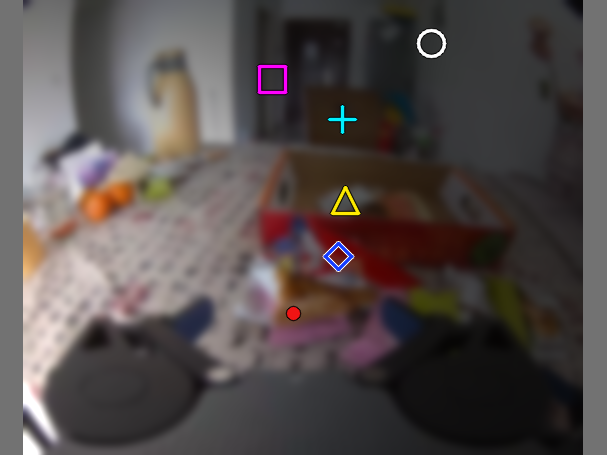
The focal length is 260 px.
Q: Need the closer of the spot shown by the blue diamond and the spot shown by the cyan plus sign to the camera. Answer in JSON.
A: {"result": "spot shown by the blue diamond"}
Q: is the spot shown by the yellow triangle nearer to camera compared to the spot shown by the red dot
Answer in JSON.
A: {"result": false}
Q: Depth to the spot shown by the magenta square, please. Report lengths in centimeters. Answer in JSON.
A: {"result_cm": 354.2}
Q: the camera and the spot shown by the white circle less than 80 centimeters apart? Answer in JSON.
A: {"result": false}
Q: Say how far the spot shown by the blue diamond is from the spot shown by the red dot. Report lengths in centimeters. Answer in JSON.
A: {"result_cm": 5.8}
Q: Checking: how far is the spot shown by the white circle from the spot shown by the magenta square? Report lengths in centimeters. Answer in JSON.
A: {"result_cm": 252.4}
